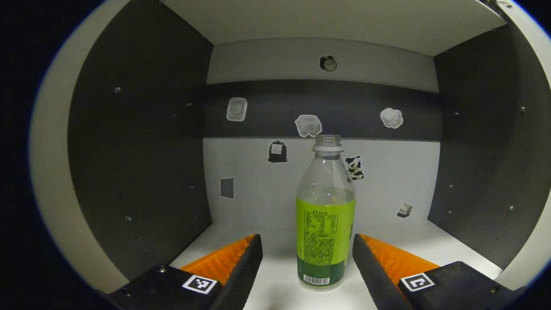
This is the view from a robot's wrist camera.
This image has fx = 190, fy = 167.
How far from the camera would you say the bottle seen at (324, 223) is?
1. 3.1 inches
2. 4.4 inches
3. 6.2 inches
3. 6.2 inches
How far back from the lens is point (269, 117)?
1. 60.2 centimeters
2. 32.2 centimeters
2. 32.2 centimeters
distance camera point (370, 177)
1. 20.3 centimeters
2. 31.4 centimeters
2. 31.4 centimeters
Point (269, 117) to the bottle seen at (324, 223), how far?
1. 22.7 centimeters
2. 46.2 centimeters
1. 22.7 centimeters
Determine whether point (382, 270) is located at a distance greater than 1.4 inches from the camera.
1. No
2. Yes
2. Yes
